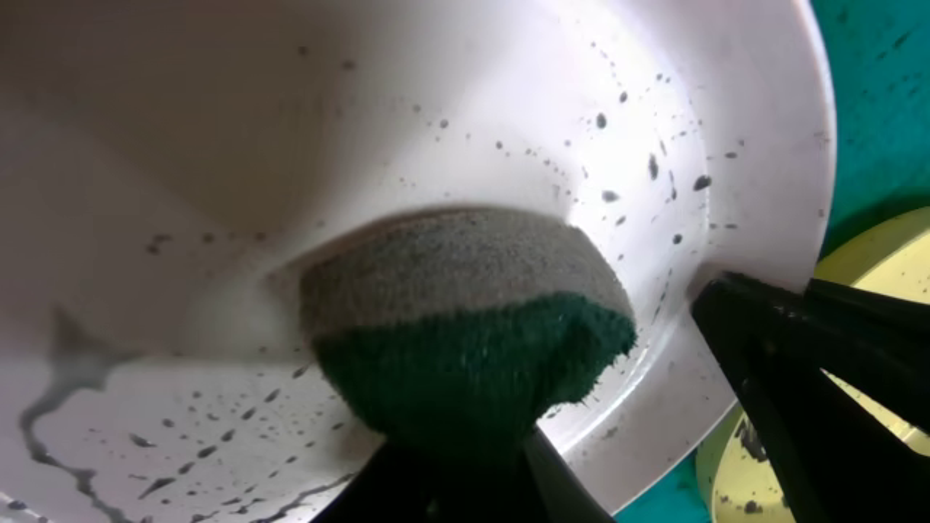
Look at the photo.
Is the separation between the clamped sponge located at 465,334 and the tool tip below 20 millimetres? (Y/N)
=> N
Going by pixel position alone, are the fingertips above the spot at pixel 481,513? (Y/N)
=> Y
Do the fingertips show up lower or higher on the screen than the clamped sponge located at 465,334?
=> lower
